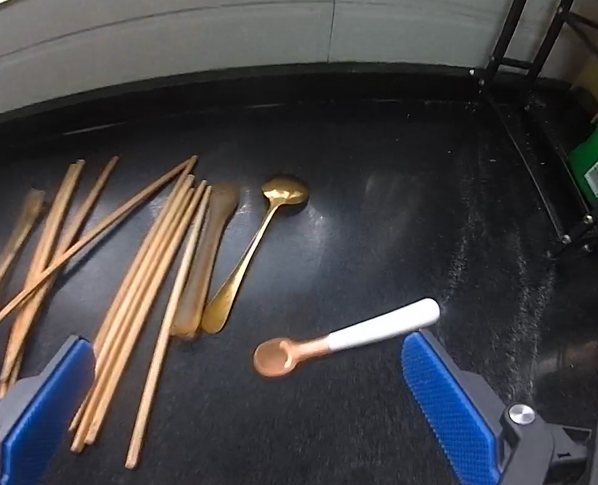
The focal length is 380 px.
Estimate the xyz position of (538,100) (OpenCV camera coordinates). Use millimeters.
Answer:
(316, -177, 390)

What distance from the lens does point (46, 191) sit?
313mm

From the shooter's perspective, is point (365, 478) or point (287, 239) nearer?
point (365, 478)

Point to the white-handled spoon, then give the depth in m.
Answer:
(341, 339), 0.269 m

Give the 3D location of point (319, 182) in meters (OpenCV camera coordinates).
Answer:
(0.019, -0.055, 0.339)

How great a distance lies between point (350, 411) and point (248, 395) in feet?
0.240

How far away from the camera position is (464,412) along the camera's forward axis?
0.251 feet

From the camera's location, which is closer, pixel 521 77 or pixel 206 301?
pixel 206 301

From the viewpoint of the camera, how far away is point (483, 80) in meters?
0.377

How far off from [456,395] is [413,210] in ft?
0.879

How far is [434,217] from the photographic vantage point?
0.331 m

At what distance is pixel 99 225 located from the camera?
291 mm

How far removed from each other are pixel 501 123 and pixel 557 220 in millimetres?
129

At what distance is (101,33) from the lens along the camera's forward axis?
0.276m

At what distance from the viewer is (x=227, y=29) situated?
1.013ft

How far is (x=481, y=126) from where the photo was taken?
39.9 cm

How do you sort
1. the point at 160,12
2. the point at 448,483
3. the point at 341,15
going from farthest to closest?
the point at 341,15 → the point at 160,12 → the point at 448,483

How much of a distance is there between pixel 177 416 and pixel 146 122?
0.291 m
